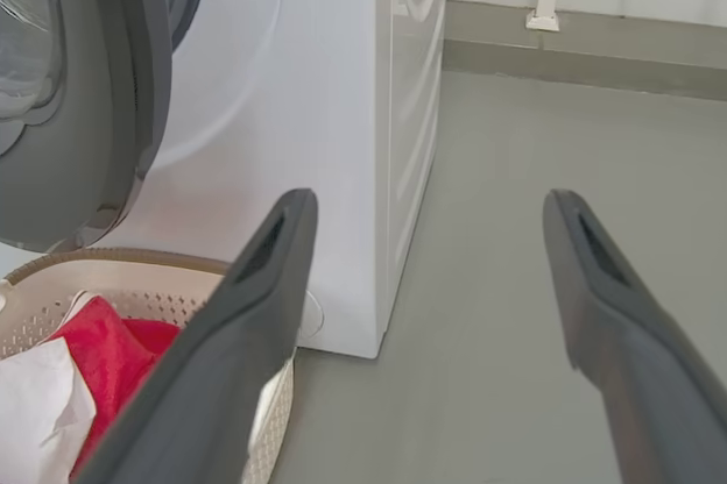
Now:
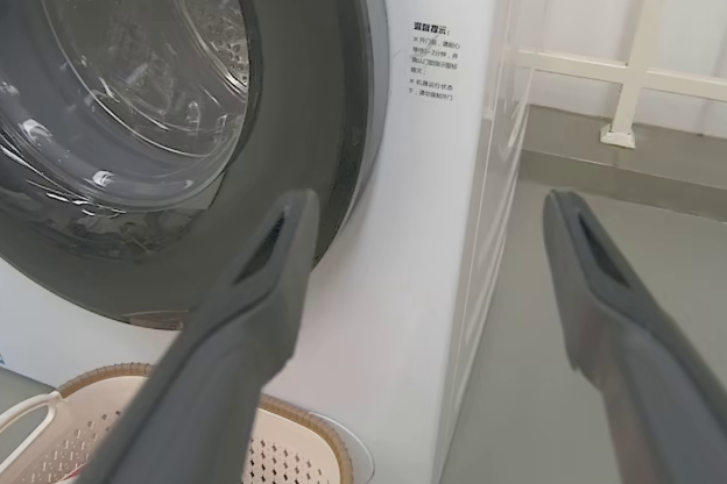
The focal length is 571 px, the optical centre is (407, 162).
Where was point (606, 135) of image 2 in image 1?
[531, 21]
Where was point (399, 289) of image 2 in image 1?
[321, 134]
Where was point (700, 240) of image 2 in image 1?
[623, 110]
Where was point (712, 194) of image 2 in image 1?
[632, 67]
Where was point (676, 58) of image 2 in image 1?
out of view
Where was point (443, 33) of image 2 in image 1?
out of view
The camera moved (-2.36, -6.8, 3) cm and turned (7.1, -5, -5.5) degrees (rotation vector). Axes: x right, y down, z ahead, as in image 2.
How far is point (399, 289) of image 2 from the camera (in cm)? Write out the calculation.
In image 1: (321, 134)
Lens distortion: small
Corrected for the turn = (321, 134) rotated by (-7.1, 5, 5.5) degrees = (371, 199)
Parallax in y = 199 − 289 = -90 px
Pixels from centre = 199 − 162 = 37 px
Depth = (focal length × move down − pixels from centre × move ahead) / parallax = (571 × (-6.8) − 37 × 3) / (-90) = (-3882.8 − 111) / (-90) = -3993.8 / (-90) = 44.4 cm
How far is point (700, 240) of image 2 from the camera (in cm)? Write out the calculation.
In image 1: (623, 110)
Lens distortion: small
Corrected for the turn = (623, 110) rotated by (-7.1, 5, 5.5) degrees = (682, 204)
Parallax in y = 204 − 240 = -36 px
Pixels from centre = 204 − 162 = 42 px
Depth = (focal length × move down − pixels from centre × move ahead) / parallax = (571 × (-6.8) − 42 × 3) / (-36) = (-3882.8 − 126) / (-36) = -4008.8 / (-36) = 111.4 cm
